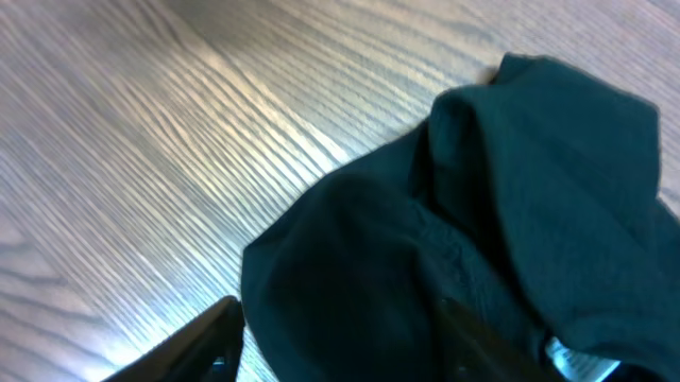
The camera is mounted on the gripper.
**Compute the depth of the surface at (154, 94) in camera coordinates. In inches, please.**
~8.4 in

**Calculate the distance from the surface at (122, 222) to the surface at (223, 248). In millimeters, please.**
~63 mm

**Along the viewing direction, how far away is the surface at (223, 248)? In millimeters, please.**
~199 mm

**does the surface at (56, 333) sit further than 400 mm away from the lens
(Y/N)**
N

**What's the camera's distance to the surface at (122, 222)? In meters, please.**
~0.202 m

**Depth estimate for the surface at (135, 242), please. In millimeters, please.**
~200 mm

